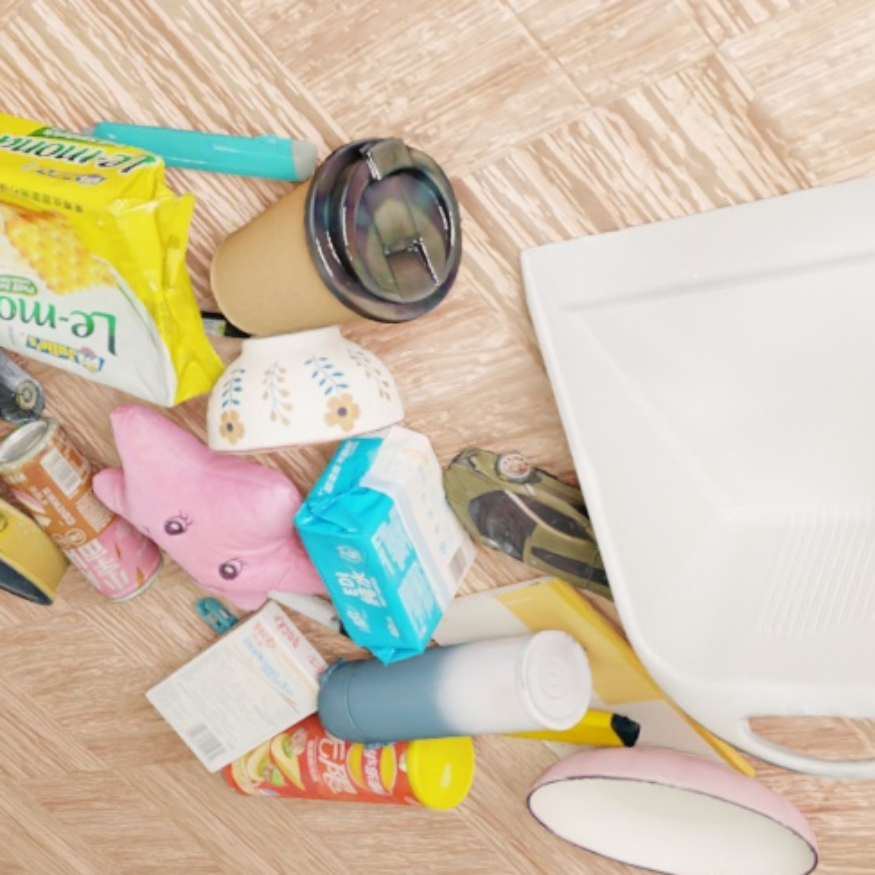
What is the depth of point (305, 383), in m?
0.913
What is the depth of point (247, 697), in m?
1.257
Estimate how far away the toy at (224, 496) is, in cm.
109.6
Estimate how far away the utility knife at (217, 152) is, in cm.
89.4
